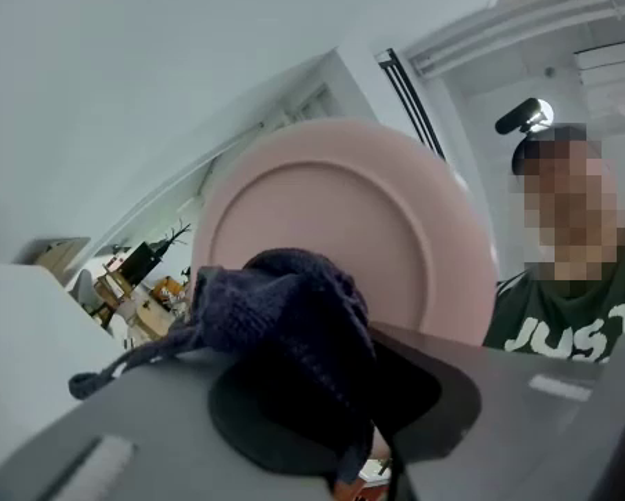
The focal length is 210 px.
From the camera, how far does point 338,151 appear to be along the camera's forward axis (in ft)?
0.363

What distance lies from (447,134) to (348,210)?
153.50 inches

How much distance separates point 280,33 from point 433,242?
0.889 meters

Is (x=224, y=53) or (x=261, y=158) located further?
(x=224, y=53)

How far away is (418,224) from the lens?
96 mm

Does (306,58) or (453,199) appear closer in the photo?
(453,199)

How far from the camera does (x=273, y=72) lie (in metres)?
0.828

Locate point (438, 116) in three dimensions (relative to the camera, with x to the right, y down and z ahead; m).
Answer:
(2.000, -2.127, 2.564)

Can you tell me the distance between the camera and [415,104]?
5.815 feet

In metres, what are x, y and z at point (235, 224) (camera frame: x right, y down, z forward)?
(-0.057, -0.018, 0.149)

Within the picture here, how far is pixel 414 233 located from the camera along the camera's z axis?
0.321 feet

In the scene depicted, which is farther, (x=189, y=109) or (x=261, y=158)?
(x=189, y=109)

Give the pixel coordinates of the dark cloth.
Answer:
(297,322)

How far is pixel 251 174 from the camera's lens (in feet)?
0.445

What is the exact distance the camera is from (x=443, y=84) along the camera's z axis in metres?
2.173

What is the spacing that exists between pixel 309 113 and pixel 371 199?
77.55 inches

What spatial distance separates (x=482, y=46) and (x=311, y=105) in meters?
2.567

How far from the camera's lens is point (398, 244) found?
4.05 inches
